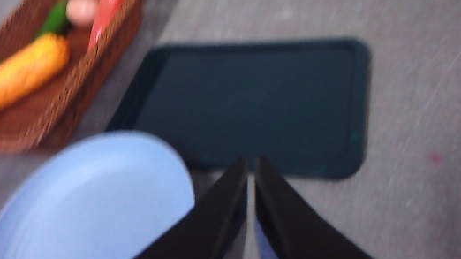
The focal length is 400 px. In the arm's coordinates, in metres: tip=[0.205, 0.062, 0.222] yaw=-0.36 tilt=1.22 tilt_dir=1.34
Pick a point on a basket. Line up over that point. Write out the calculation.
Basket: at (56, 118)
Where the gripper would land: below the image
Offset right in the image ≈ -0.241 m
Offset up in the image ≈ 0.185 m
Image right, in the arm's axes = (cos(yaw), sin(yaw)) = (cos(-0.36), sin(-0.36)) = (0.936, -0.352)
Image up, in the arm's axes = (-sin(yaw), cos(yaw)) = (0.352, 0.936)
Move = offset right × image right + offset up × image up = -0.241 × (0.936, -0.352) + 0.185 × (0.352, 0.936) = (-0.160, 0.258) m
New position = tip + move = (0.205, 0.062) + (-0.160, 0.258) = (0.045, 0.320) m
Length of the move = √((-0.160)² + 0.258²) = 0.304 m
Lined up before the move (within 0.02 m)? 0.304 ≥ 0.02, so no
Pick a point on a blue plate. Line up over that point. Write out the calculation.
Blue plate: at (82, 207)
Where the gripper would land: below the image
Offset right in the image ≈ -0.230 m
Offset up in the image ≈ 0.122 m
Image right, in the arm's axes = (cos(yaw), sin(yaw)) = (cos(-0.36), sin(-0.36)) = (0.936, -0.352)
Image up, in the arm's axes = (-sin(yaw), cos(yaw)) = (0.352, 0.936)
Move = offset right × image right + offset up × image up = -0.230 × (0.936, -0.352) + 0.122 × (0.352, 0.936) = (-0.172, 0.195) m
New position = tip + move = (0.205, 0.062) + (-0.172, 0.195) = (0.033, 0.257) m
Length of the move = √((-0.172)² + 0.195²) = 0.260 m
Lined up before the move (within 0.02 m)? 0.260 ≥ 0.02, so no
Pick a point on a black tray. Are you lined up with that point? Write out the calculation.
Black tray: at (250, 105)
Where the gripper would land: below the image
Offset right in the image ≈ -0.061 m
Offset up in the image ≈ 0.201 m
Image right, in the arm's axes = (cos(yaw), sin(yaw)) = (cos(-0.36), sin(-0.36)) = (0.936, -0.352)
Image up, in the arm's axes = (-sin(yaw), cos(yaw)) = (0.352, 0.936)
Move = offset right × image right + offset up × image up = -0.061 × (0.936, -0.352) + 0.201 × (0.352, 0.936) = (0.014, 0.210) m
New position = tip + move = (0.205, 0.062) + (0.014, 0.210) = (0.219, 0.272) m
Length of the move = √(0.014² + 0.210²) = 0.210 m
Lined up (within 0.02 m)? 0.210 ≥ 0.02, so no
